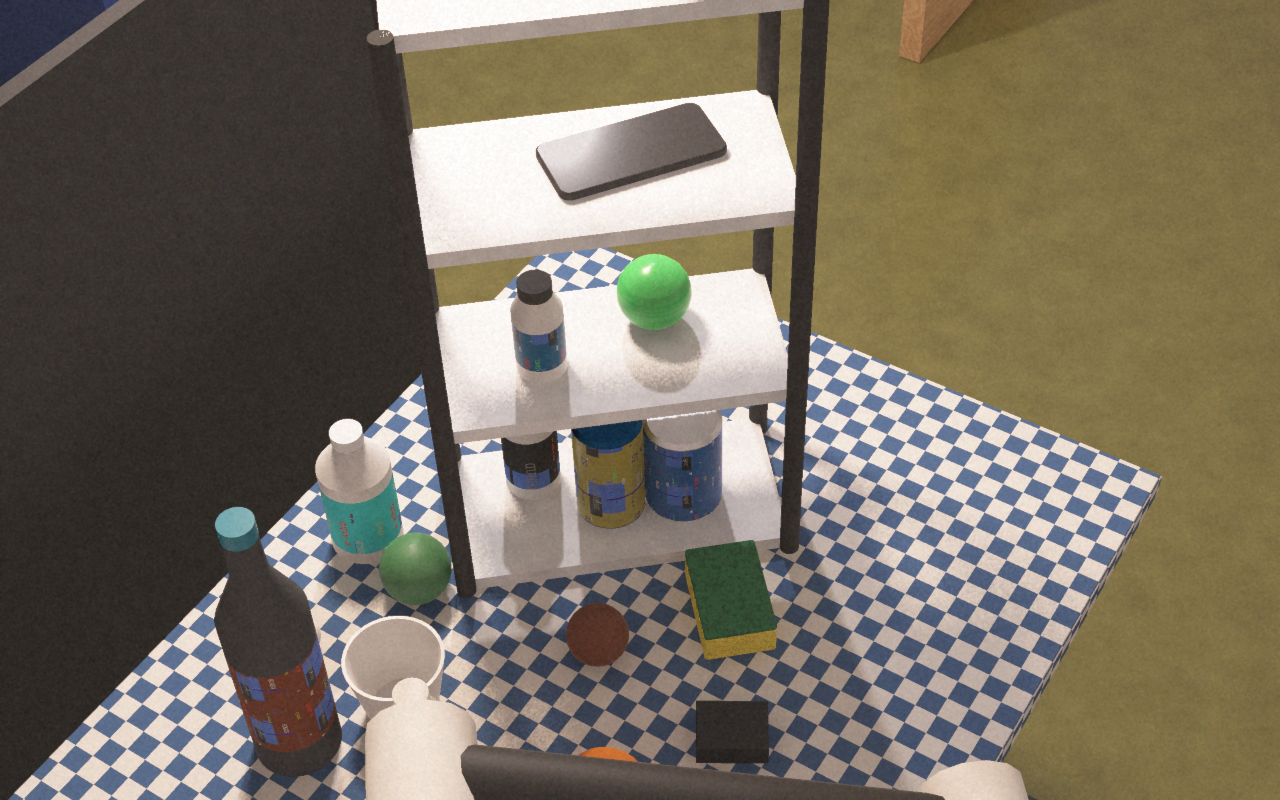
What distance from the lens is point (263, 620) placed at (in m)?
1.46

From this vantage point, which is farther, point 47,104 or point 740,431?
point 740,431

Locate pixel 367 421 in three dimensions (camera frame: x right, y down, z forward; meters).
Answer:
(-0.339, 0.027, 2.311)

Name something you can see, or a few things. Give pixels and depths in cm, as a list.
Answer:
- ball [654, 292]: 161.0 cm

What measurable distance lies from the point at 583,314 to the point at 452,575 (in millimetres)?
284

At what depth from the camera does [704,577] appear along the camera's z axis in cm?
169.7

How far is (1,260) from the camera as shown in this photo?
165.6cm

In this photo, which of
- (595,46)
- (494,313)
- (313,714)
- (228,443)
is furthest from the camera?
(595,46)

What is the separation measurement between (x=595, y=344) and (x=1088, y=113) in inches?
71.55

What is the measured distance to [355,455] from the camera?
1683 mm

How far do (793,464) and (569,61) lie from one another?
6.016 feet

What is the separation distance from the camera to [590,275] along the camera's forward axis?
2029 millimetres

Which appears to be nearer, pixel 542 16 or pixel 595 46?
pixel 542 16

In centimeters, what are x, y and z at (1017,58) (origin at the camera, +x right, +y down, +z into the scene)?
(67.4, -61.0, 332.2)

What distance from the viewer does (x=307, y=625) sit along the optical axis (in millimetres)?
1496

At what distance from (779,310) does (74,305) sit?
1.37 metres

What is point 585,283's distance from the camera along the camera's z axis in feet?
6.63

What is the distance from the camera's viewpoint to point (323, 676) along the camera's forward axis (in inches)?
61.21
